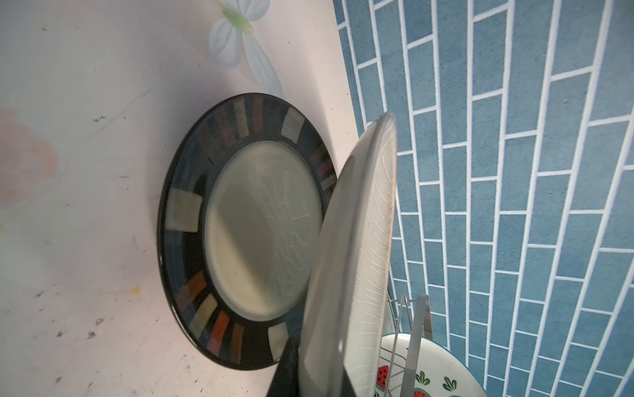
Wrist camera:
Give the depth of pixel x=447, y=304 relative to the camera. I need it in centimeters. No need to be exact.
About 54 centimeters.

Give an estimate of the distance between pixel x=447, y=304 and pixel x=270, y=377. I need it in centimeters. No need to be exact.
Around 49 centimeters, point to point.

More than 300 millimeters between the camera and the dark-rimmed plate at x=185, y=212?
No

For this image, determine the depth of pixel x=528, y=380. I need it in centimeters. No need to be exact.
That's 53 centimeters.

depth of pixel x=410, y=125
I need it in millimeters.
Pixel x=410, y=125 sits about 393 millimeters away.

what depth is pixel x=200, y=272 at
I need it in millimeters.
The camera is 150 millimeters from pixel x=200, y=272.

